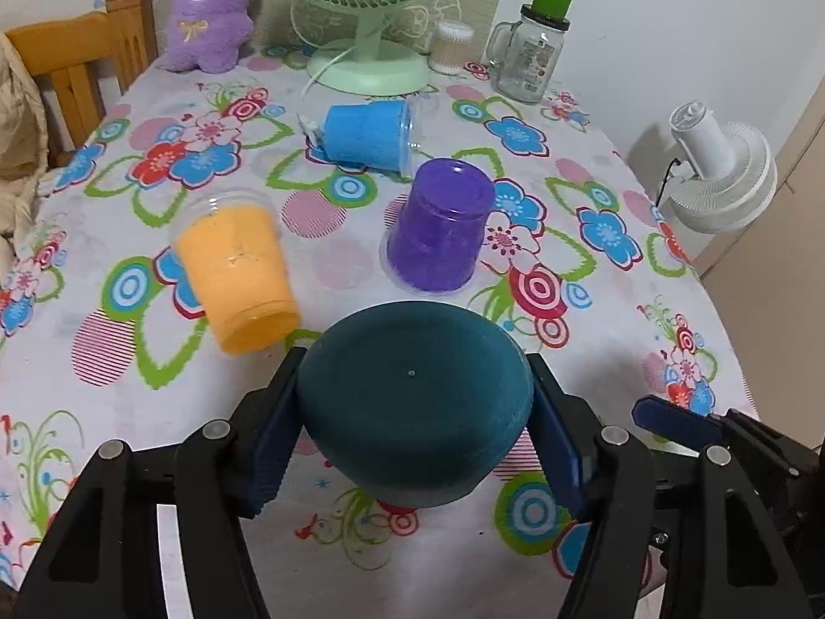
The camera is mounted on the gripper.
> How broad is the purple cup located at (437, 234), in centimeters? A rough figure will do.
I'd estimate 6 centimeters.
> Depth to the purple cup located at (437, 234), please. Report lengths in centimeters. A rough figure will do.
It's 24 centimeters away.
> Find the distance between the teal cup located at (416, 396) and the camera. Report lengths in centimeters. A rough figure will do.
That's 9 centimeters.
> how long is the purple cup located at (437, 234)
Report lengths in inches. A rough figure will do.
Around 4 inches long.
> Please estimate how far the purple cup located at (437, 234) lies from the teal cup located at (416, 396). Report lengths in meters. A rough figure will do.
Close to 0.16 meters.
